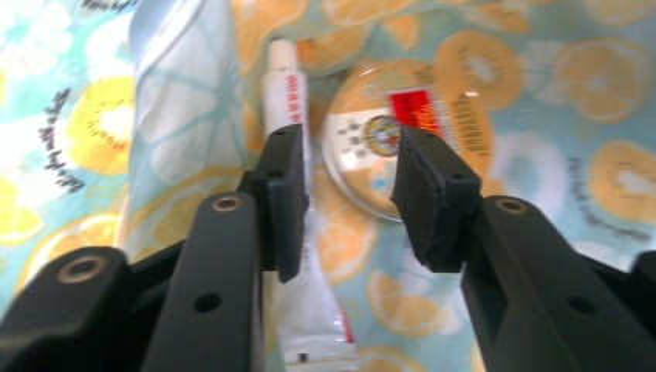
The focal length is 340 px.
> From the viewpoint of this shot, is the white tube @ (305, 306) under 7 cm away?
No.
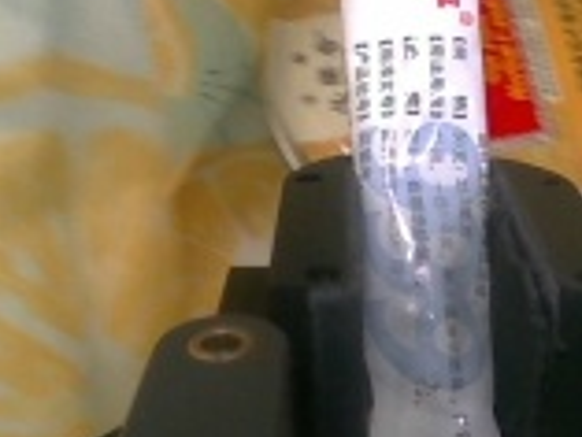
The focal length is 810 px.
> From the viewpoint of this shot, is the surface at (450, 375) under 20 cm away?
Yes.
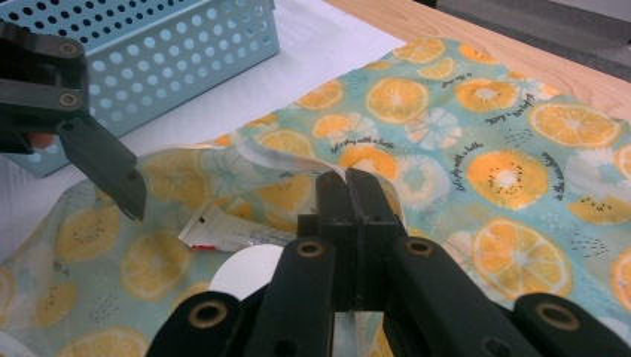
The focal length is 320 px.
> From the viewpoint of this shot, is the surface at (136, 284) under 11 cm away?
No.
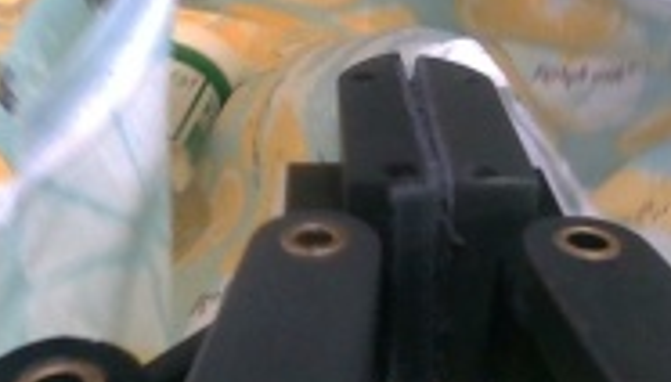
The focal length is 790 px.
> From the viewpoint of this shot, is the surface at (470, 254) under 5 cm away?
No.
